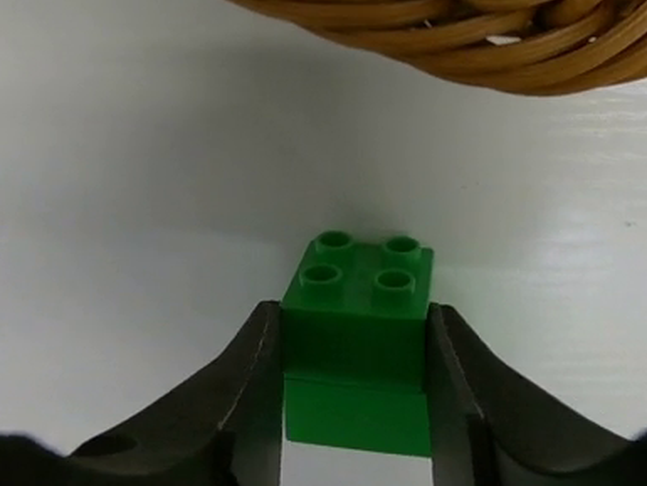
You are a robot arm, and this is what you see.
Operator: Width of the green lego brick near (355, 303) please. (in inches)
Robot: 1.2 in
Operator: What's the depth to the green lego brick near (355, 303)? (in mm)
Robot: 139 mm
